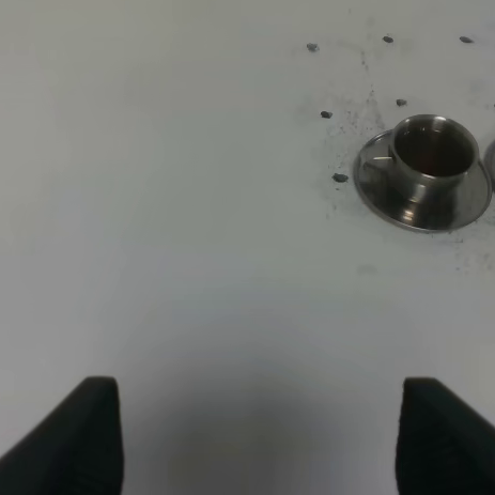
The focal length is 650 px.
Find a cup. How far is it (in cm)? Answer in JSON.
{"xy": [431, 150], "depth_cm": 44.7}
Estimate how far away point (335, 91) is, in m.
0.52
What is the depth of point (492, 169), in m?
0.47
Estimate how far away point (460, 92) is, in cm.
52.4
